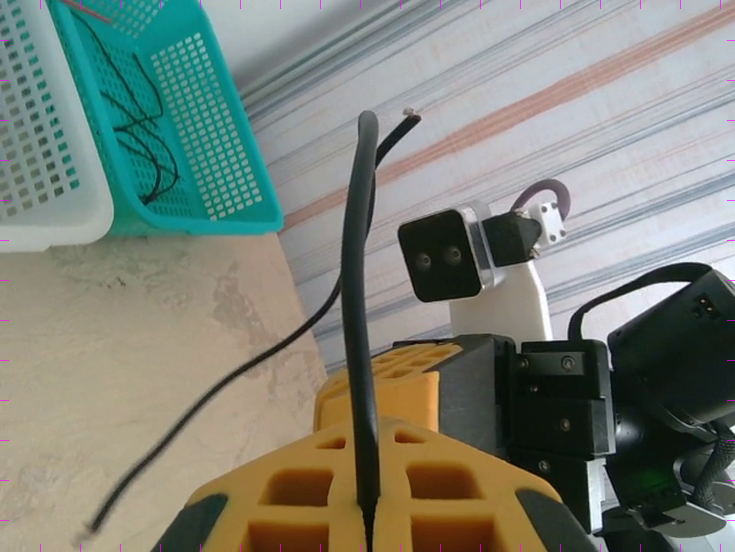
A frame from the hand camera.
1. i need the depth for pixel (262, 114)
88.5 cm.
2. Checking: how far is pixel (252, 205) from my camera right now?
60.2 cm.
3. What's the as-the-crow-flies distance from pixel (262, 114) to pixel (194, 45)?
27.3 cm.
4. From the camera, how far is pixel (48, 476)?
33.1 cm.
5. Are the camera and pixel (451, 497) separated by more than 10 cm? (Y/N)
N.
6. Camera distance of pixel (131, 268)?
47.5 cm.
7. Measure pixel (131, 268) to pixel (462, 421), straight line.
43.2 cm.
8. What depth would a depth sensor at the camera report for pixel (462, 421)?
15.0 cm.
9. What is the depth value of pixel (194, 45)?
61.4 cm.
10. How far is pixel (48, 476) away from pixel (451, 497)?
37.8 cm.
